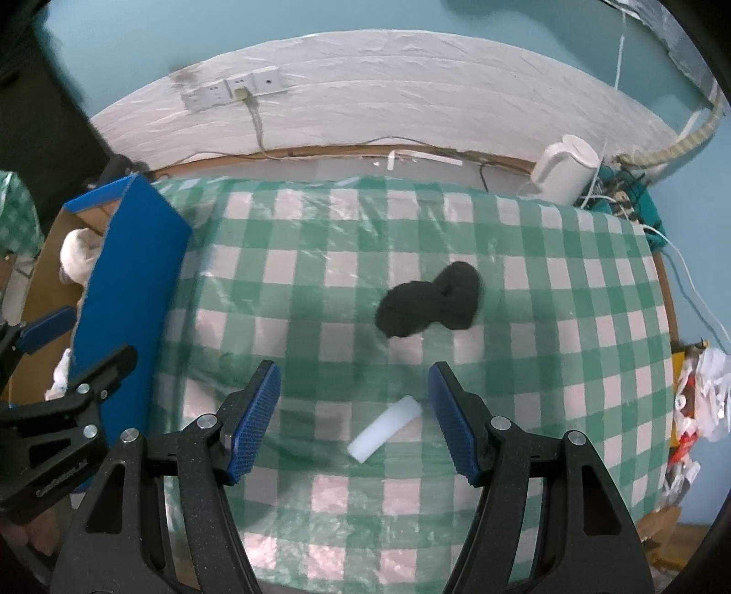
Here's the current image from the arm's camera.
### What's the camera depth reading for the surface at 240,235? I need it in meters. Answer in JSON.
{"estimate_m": 0.277}

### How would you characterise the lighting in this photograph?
Fairly even, slightly dim indoor lighting.

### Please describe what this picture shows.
Black robotic grippers with blue pads are positioned over a table with a checked cover, on which lie a dark, soft-looking item and a short white cylindrical object, with a blue box to the left.

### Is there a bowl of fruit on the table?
No, there is not.

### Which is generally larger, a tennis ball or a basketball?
A basketball is generally larger than a tennis ball.

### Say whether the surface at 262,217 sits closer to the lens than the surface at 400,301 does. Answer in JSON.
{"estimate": false}

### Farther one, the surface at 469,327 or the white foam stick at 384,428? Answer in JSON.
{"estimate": "surface at 469,327"}

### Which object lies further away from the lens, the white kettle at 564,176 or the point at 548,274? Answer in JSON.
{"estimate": "white kettle"}

